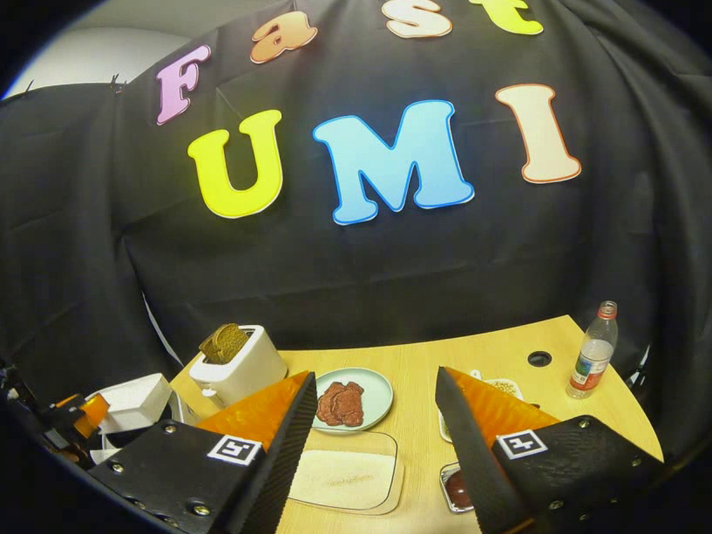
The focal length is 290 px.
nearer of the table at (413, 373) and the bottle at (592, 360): bottle
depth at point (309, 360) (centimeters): 70.3
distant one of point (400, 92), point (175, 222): point (175, 222)
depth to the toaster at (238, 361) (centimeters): 48.4
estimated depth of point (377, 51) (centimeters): 51.8
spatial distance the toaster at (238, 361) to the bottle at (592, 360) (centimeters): 62.4
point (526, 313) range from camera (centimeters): 66.3
